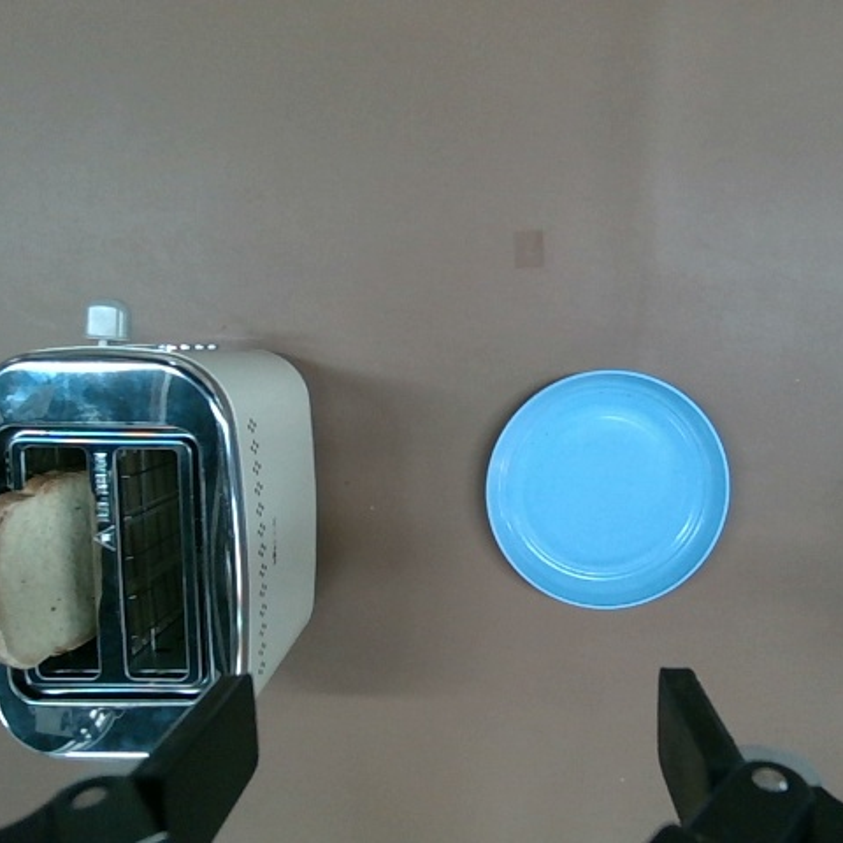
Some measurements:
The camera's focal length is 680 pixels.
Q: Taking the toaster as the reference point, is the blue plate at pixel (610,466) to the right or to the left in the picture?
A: Right.
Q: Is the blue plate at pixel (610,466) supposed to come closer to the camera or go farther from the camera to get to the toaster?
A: Closer.
